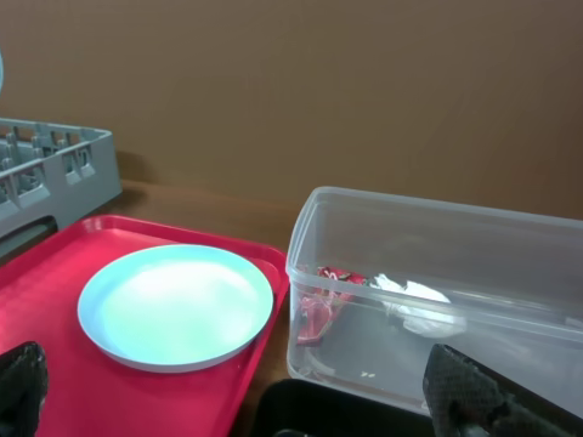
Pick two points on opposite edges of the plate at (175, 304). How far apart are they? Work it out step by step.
True span ≈ 18.1 cm
Edges: (78, 308), (271, 308)
Span in the image = 271 - 78 = 193 px
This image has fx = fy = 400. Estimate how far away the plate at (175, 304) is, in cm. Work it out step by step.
Depth = focal length × true span / span in the image = 400 × 18.1 / 193 = 37.5 cm
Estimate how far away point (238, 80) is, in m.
0.58
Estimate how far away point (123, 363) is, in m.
0.32
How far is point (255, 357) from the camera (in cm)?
32.1
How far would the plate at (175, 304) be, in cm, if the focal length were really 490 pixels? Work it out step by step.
Depth = focal length × true span / span in the image = 490 × 18.1 / 193 = 46.0 cm
